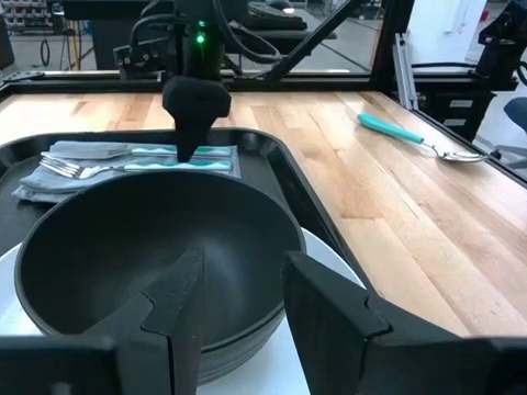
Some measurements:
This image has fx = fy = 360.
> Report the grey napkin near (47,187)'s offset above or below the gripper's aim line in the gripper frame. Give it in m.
0.055 m down
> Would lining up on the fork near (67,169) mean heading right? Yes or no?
no
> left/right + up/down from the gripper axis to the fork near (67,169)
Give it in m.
0.168 m to the left, then 0.044 m down
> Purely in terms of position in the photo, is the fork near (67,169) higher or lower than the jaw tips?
higher
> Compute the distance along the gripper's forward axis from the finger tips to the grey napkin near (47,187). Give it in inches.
9.7 in
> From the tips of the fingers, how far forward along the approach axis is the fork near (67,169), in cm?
27.5 cm
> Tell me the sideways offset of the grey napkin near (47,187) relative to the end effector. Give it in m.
0.179 m to the left
